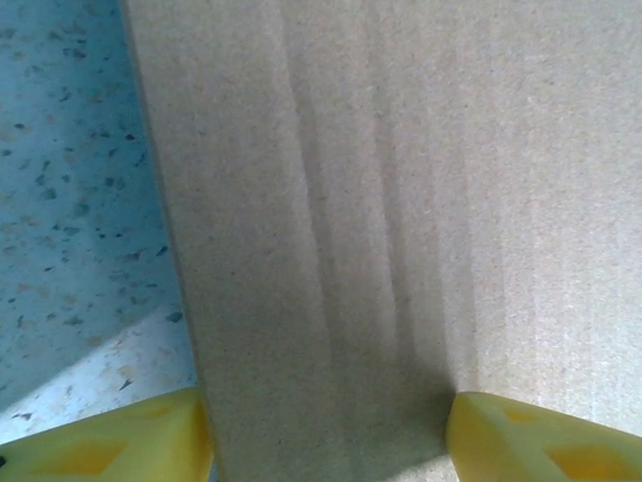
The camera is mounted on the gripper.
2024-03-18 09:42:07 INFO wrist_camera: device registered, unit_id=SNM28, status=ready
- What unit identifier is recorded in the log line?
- The recorded unit identifier is SNM28.
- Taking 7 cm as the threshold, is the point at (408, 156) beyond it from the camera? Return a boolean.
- True
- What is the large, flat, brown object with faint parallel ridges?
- It appears to be a piece of corrugated cardboard.
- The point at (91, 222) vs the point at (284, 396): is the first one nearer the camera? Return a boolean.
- False
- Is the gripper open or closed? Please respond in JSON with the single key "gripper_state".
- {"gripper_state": "open"}
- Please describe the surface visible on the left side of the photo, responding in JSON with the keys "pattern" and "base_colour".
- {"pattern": "speckled", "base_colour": "light blue"}
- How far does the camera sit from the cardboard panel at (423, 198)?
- Around 9.2 cm.
